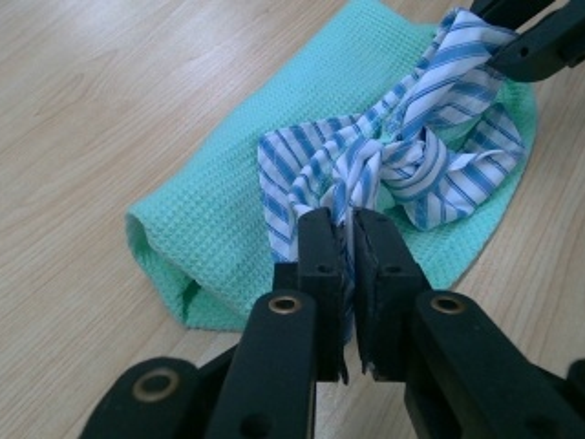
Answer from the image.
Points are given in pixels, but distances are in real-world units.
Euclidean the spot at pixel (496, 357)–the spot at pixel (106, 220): 17.1 cm
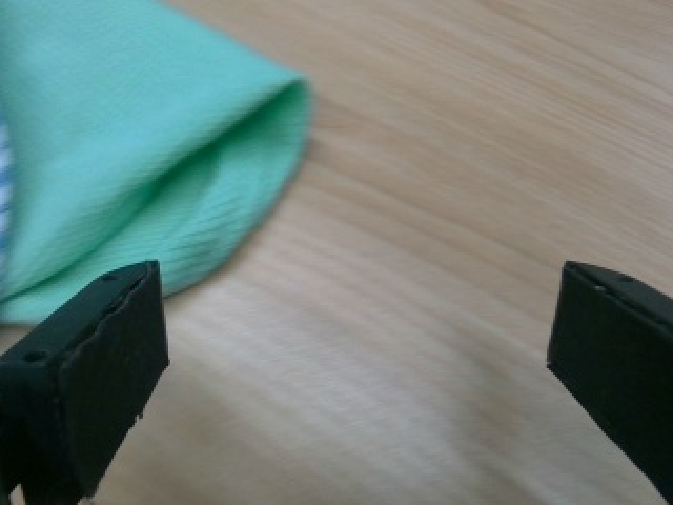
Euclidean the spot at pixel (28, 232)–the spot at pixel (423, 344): 11.6 cm
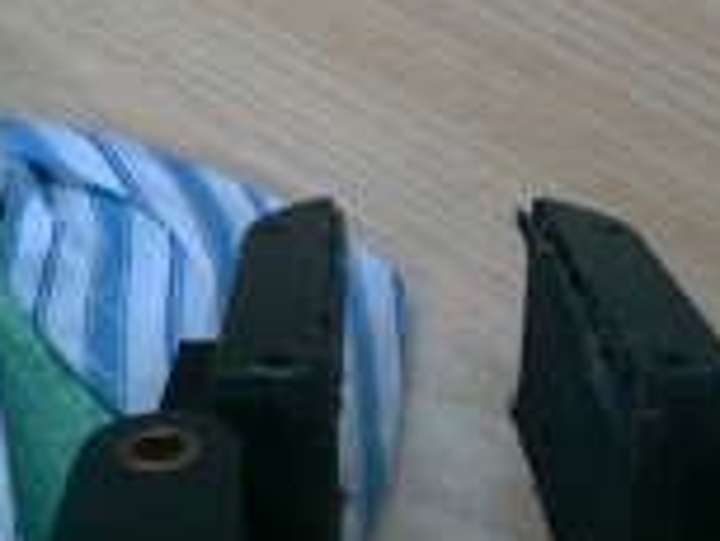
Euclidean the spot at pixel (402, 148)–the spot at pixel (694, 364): 8.0 cm
